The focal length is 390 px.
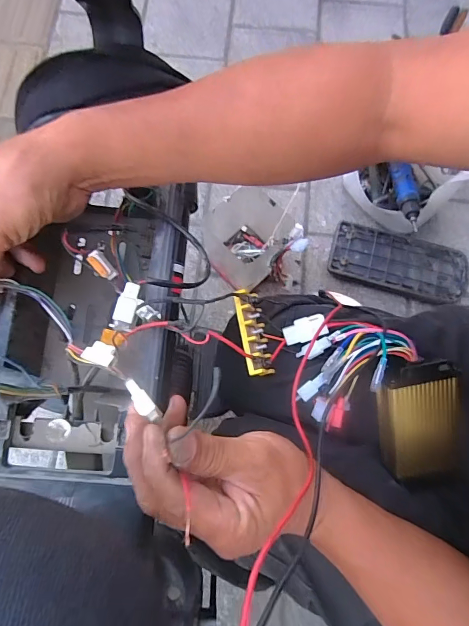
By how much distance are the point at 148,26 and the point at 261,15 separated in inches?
12.25

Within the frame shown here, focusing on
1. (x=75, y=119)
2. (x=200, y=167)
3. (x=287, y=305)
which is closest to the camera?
(x=75, y=119)

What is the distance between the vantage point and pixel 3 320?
1.046ft

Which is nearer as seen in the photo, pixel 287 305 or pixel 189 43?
pixel 287 305

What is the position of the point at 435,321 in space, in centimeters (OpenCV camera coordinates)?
(22.0, 0.9, 42.8)

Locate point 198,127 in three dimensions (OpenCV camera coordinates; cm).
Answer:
(-2.4, -12.5, 26.3)

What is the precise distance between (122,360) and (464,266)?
2.735 ft

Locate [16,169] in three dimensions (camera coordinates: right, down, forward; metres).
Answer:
(-0.139, -0.091, 0.250)

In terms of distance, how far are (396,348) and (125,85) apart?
1.104 feet

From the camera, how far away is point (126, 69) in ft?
1.109

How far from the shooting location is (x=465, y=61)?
235 mm

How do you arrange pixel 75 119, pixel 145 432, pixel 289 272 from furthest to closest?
pixel 289 272 → pixel 75 119 → pixel 145 432

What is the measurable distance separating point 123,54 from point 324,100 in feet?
0.642

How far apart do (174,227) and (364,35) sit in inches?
46.06

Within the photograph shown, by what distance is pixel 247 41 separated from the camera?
3.452 feet

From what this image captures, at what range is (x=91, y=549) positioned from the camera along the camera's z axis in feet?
0.560

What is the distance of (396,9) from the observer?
43.91 inches

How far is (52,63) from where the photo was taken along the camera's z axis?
1.112ft

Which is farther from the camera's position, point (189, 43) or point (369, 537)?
point (189, 43)

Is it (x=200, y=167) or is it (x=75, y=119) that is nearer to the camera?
(x=75, y=119)

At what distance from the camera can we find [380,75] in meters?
0.252

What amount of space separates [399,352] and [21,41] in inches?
48.89

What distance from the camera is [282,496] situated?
249 mm
